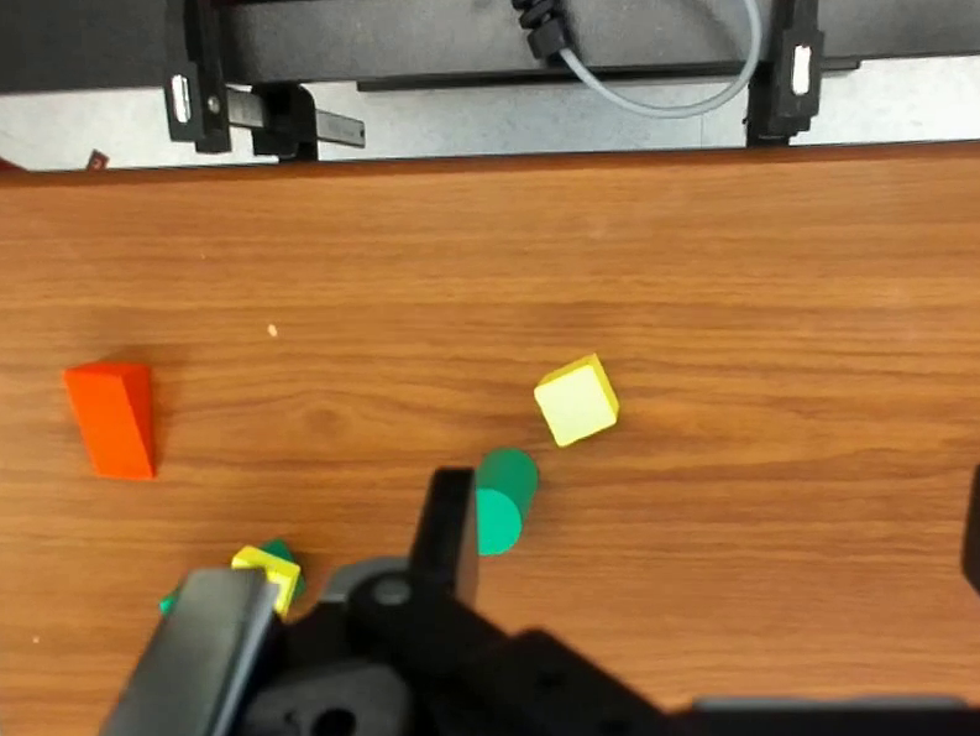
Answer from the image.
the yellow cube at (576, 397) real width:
3.3 centimetres
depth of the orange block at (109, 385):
43.6 centimetres
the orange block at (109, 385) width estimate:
3.5 centimetres
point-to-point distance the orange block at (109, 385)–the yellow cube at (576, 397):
22.7 centimetres
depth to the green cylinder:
40.4 centimetres
